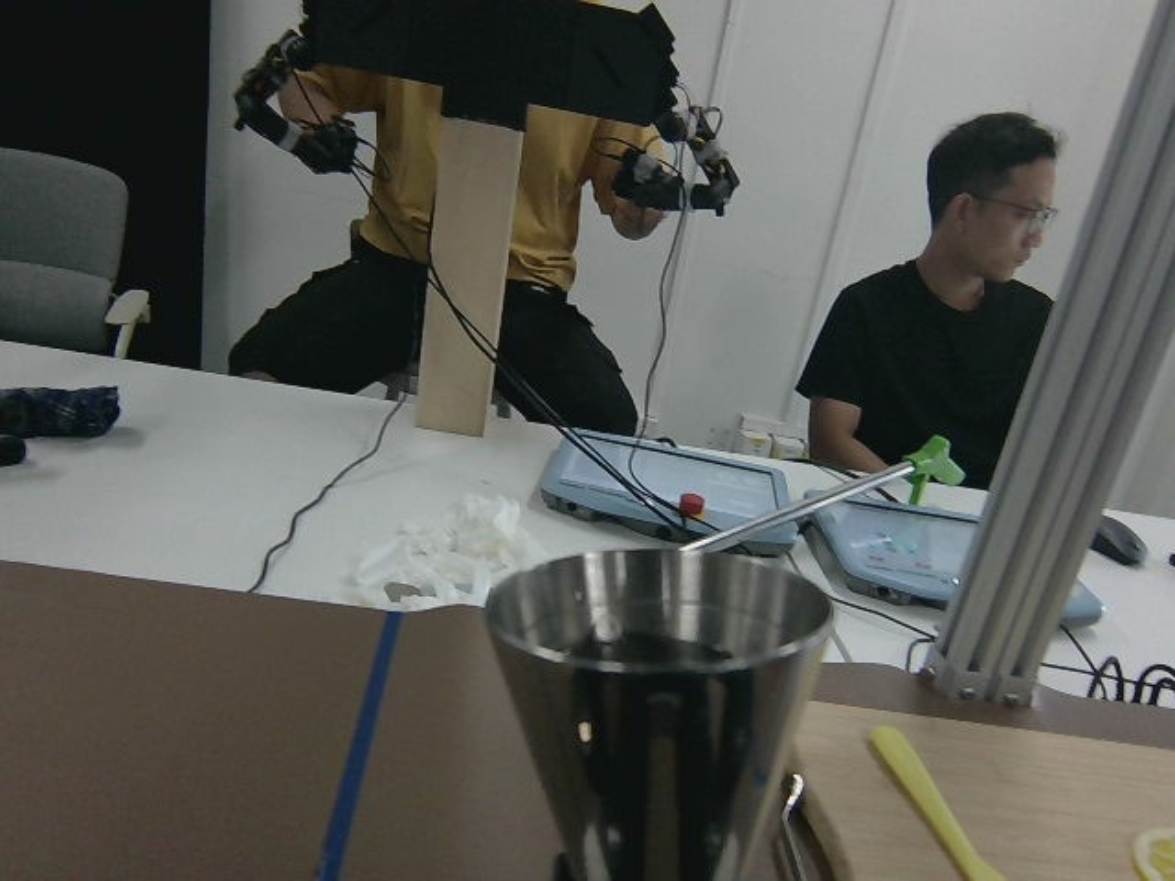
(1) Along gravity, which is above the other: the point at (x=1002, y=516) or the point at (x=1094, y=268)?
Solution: the point at (x=1094, y=268)
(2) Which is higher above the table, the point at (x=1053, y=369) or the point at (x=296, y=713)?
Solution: the point at (x=1053, y=369)
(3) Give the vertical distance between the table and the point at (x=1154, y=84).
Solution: 420 millimetres
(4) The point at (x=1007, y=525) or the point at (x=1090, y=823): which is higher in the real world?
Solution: the point at (x=1007, y=525)
